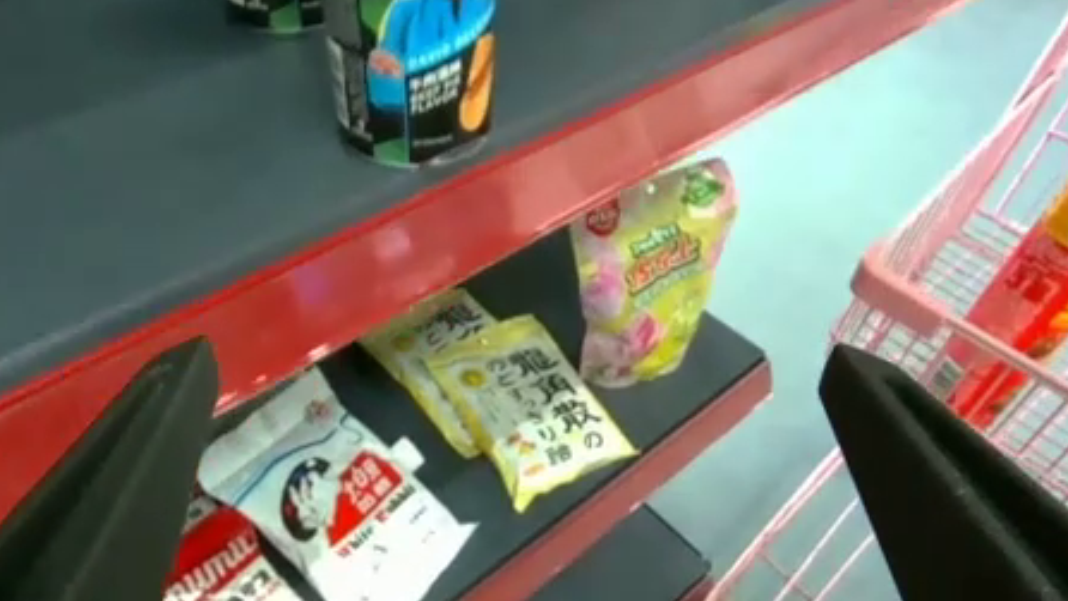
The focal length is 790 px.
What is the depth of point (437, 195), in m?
0.308
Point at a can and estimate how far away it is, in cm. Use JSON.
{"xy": [405, 5], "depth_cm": 26.2}
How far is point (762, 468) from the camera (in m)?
1.353
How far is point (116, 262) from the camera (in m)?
0.279
